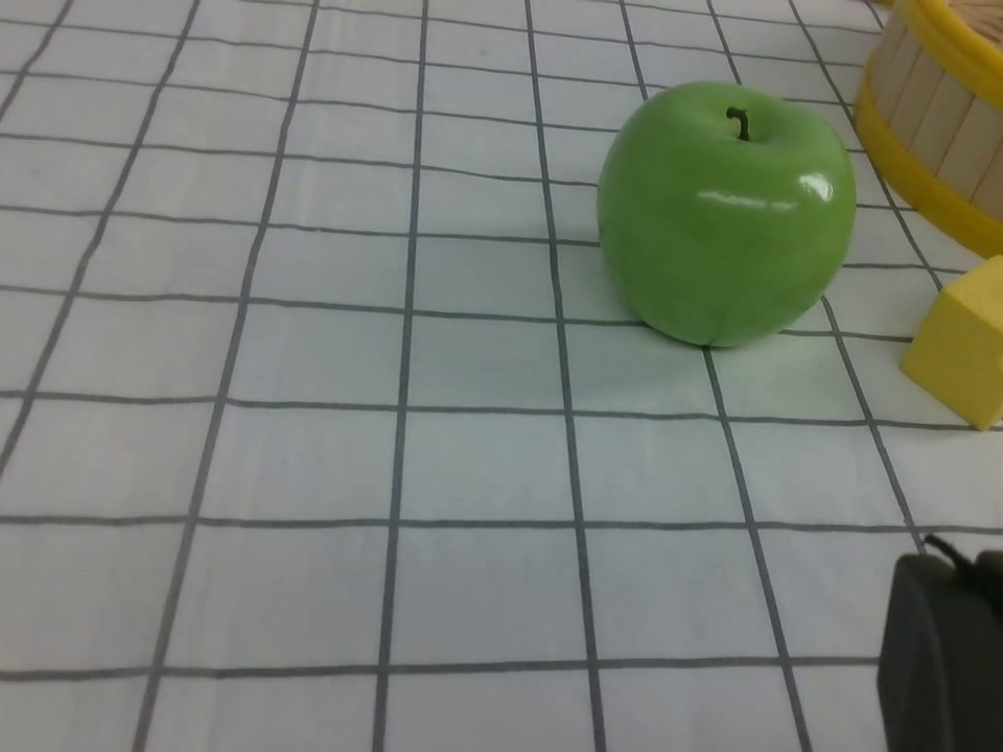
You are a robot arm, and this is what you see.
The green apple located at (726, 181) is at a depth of 10.2 in.
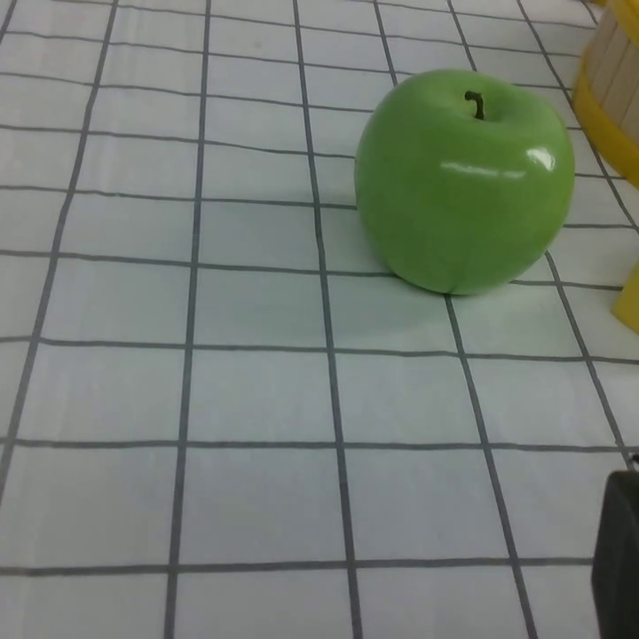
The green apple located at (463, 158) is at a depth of 10.2 in.
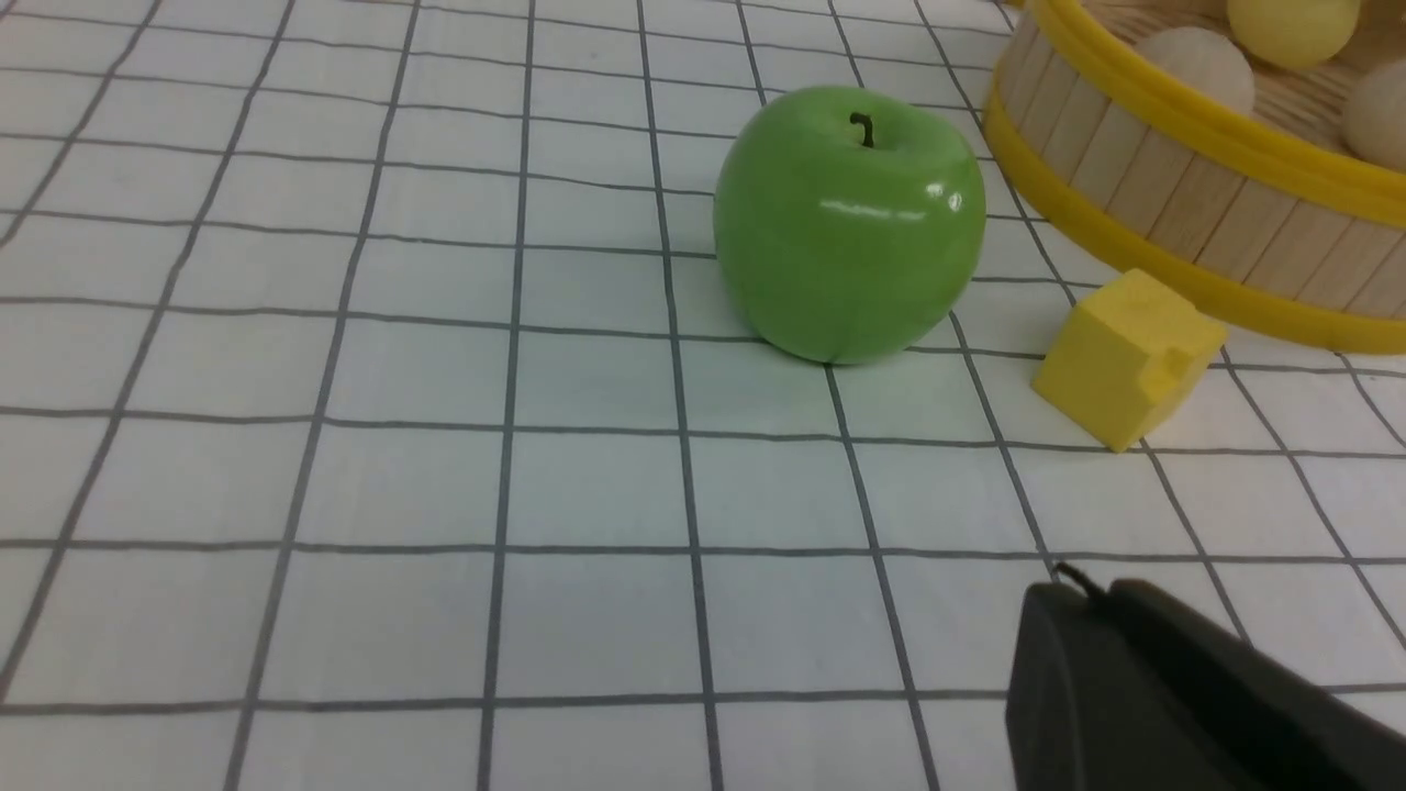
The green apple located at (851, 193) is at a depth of 10.2 in.
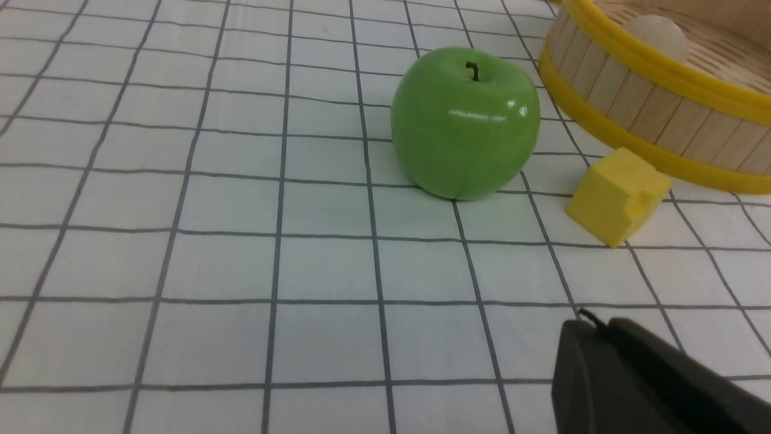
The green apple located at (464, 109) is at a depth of 10.2 in.
